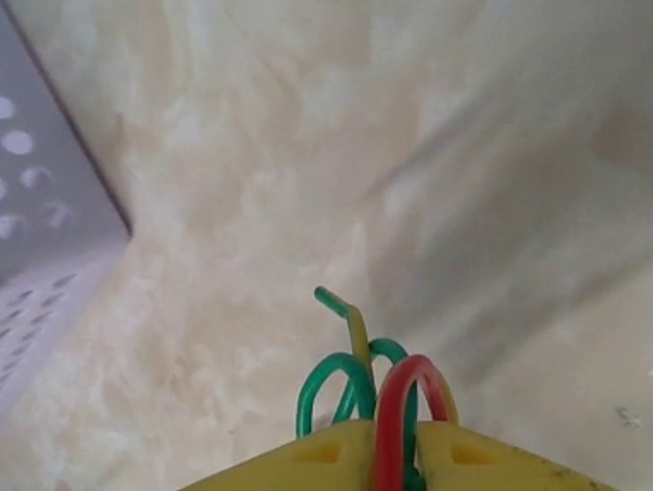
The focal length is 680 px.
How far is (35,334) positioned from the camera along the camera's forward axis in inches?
10.58

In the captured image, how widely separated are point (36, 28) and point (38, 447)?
216mm

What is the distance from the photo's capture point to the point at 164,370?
0.255 m

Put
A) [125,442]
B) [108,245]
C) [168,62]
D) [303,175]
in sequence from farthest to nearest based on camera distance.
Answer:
1. [125,442]
2. [108,245]
3. [168,62]
4. [303,175]

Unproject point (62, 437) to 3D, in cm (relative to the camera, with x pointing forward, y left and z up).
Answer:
(33.8, 12.4, -9.0)

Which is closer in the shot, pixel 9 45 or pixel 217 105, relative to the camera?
pixel 217 105

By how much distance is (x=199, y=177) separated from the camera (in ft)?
0.687

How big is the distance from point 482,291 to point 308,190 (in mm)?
55

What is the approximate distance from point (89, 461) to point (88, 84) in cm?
17.8

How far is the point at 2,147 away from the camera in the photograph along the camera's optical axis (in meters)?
0.227

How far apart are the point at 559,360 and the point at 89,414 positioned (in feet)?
0.760

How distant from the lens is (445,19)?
0.137 metres

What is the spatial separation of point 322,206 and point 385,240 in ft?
0.070

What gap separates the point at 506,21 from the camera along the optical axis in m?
0.128

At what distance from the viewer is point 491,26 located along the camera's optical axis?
0.428 feet

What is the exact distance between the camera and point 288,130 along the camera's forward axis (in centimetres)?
17.8

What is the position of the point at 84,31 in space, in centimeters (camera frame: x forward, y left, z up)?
(23.0, 8.1, 7.2)

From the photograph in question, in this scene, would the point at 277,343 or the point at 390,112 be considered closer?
the point at 390,112

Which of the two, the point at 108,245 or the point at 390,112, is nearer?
the point at 390,112

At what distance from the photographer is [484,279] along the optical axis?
149 millimetres

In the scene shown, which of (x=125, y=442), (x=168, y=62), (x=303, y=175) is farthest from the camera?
(x=125, y=442)

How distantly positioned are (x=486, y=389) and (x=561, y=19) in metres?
0.085

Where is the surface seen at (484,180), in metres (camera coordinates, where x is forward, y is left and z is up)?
(0.142, -0.034, 0.014)
